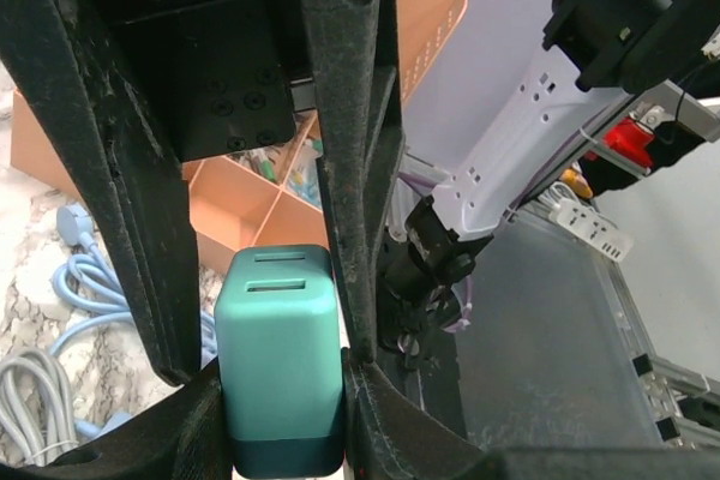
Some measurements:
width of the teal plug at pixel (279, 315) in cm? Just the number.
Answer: 2.5
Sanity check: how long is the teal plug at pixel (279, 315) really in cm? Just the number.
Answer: 5.4
